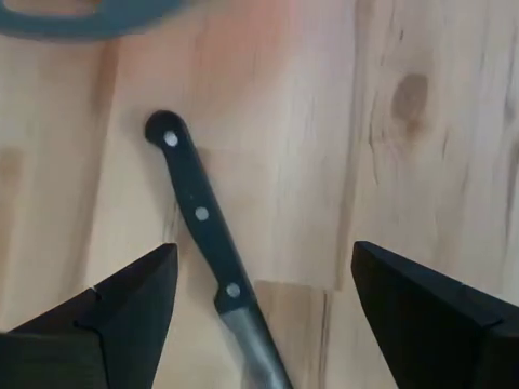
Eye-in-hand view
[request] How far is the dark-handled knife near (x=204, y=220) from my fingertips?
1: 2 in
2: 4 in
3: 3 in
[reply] 3: 3 in
